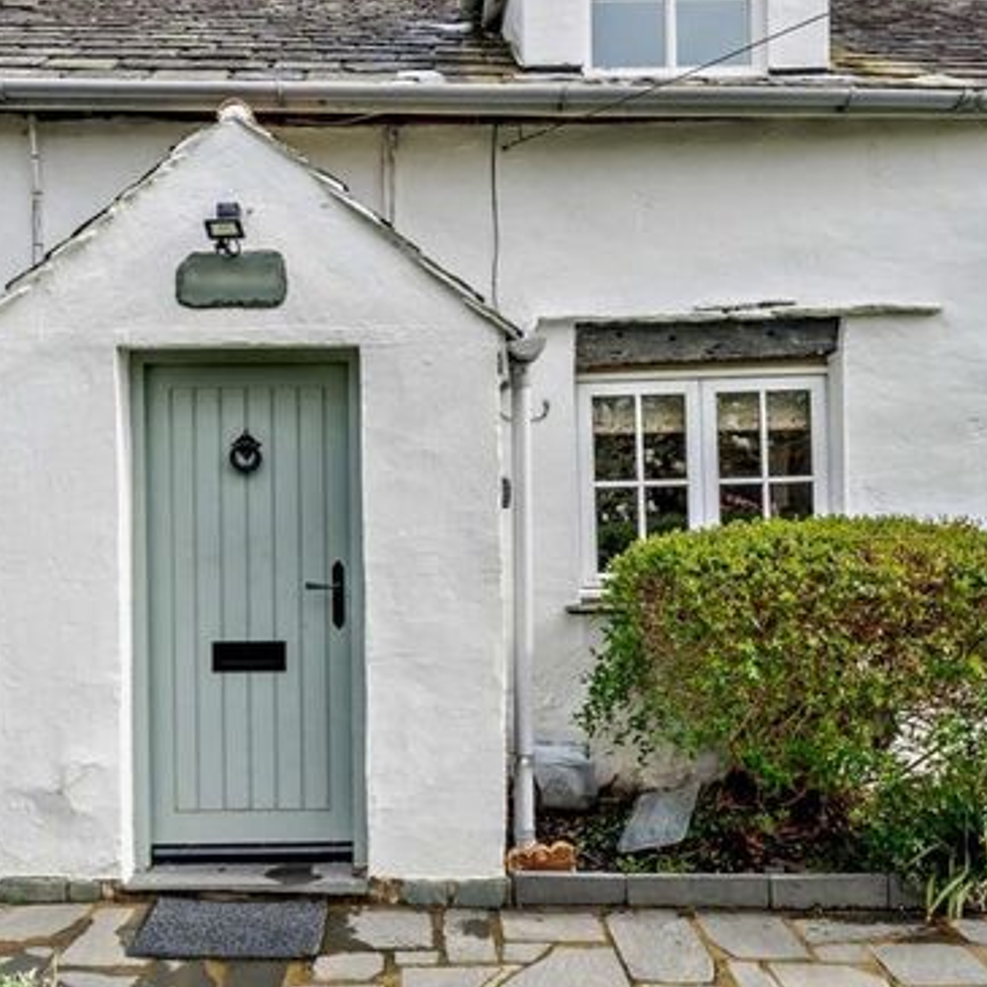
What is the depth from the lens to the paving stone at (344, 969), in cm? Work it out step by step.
Edge pixels: (313, 967), (384, 967)
Real size across the line of sight ~ 30.8 cm
Apparent size = 384 - 313 = 71 px
Focal length ~ 1030 px
Distance from the camera = focal length * real size / apparent size = 1030 * 30.8 / 71 = 446.8 cm
